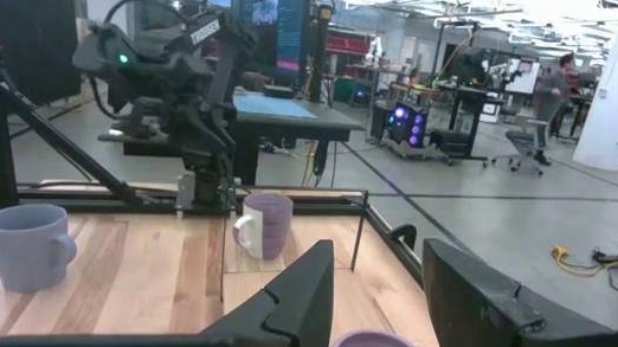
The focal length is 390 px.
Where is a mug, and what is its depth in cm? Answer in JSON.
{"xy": [33, 245], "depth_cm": 49.0}
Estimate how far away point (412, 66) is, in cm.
527.4
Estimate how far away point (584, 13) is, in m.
5.167
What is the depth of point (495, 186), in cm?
407.5
